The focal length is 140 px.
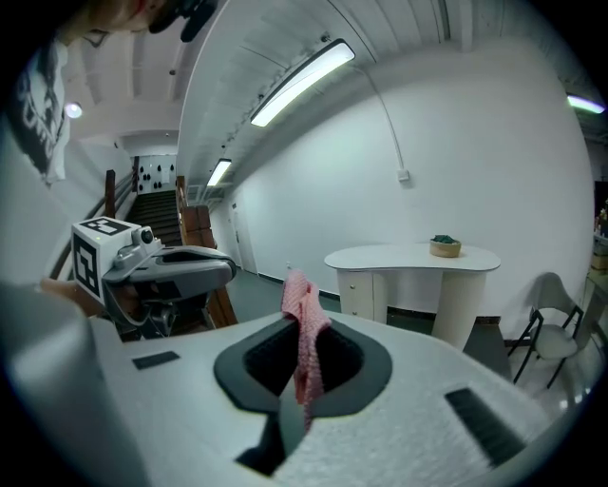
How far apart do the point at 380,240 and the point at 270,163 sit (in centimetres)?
198.0

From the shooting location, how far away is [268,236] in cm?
256.2

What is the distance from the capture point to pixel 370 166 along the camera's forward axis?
118.0 centimetres

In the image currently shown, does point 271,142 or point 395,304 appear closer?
point 395,304

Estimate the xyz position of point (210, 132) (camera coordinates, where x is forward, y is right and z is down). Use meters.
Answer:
(1.550, -1.374, -1.512)

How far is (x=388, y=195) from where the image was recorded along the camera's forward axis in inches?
44.87

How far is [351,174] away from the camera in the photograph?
1.319m

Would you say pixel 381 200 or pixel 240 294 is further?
pixel 240 294

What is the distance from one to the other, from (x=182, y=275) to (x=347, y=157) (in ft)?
5.131

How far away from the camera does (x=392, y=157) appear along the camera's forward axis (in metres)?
1.030

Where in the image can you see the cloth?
(300,305)

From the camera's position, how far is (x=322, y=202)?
1.626m

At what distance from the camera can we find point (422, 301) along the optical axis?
41.76 inches

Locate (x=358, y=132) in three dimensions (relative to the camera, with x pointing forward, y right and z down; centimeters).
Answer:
(116.3, 51.1, -102.4)

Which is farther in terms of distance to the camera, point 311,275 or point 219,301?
point 311,275

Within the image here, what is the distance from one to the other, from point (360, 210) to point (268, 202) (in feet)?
5.233

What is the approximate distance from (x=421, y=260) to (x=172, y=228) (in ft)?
11.397

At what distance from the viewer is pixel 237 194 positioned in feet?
10.569
